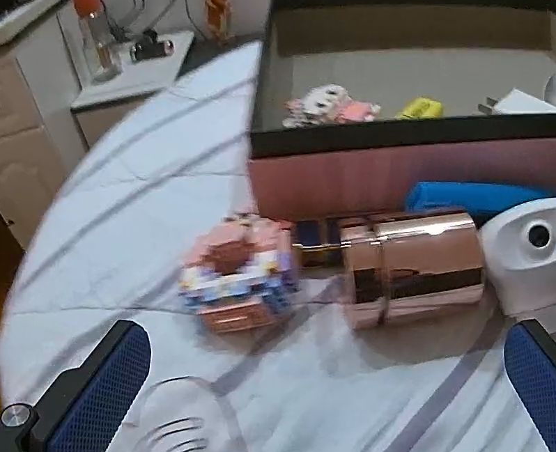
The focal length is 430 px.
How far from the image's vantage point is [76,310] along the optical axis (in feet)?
0.628

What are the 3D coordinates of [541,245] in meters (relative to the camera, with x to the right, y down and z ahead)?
(0.094, 0.008, 0.133)

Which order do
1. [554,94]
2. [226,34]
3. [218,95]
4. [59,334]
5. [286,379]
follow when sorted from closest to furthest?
1. [286,379]
2. [59,334]
3. [554,94]
4. [218,95]
5. [226,34]

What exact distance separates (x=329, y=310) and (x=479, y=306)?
64 mm

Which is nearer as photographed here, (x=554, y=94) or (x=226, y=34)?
(x=554, y=94)

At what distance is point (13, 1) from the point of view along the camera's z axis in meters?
0.814

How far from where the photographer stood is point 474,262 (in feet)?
0.480

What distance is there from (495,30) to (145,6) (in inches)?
44.79

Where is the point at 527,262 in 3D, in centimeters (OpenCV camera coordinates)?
(8.8, 1.4, 13.4)

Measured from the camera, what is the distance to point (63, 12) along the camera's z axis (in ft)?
3.018

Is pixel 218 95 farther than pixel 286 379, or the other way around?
pixel 218 95

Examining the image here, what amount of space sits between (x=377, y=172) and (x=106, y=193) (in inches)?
6.48

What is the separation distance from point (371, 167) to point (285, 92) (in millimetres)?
131

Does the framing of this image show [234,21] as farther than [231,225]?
Yes

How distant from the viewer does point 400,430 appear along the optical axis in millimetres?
136

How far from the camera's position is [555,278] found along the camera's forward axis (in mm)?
132

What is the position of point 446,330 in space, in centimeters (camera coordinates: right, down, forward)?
(6.7, 4.3, 16.2)

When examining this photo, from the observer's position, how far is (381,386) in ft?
0.493

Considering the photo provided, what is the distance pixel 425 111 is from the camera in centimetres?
25.2

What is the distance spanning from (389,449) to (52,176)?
1.049 meters

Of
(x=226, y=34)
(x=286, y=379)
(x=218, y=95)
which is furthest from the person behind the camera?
(x=226, y=34)

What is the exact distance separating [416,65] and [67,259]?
0.293 m

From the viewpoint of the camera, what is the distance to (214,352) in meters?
0.170
